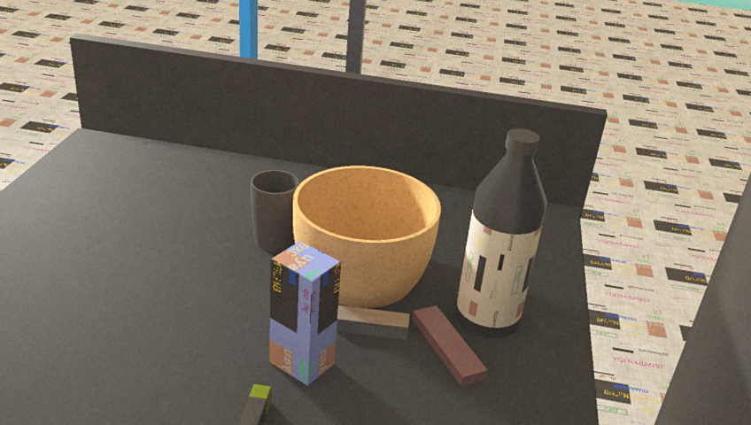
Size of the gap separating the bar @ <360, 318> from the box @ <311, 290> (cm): 3.8
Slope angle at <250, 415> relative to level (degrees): 0
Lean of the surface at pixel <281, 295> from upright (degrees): 0
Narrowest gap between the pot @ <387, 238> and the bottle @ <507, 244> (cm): 3.8
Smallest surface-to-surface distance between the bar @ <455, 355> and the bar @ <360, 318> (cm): 0.9
